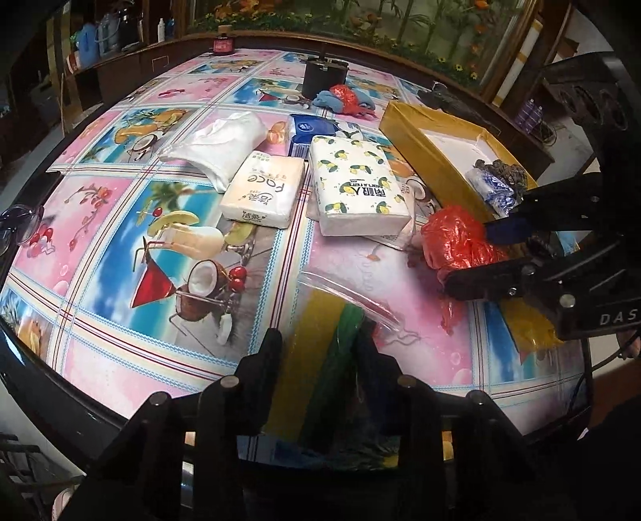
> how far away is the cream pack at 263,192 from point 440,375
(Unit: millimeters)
167
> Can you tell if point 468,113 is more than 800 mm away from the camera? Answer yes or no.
No
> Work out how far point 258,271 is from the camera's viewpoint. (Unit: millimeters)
148
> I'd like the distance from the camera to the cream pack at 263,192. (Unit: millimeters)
153
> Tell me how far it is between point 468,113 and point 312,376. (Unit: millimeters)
594
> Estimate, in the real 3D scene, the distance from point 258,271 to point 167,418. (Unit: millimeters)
103
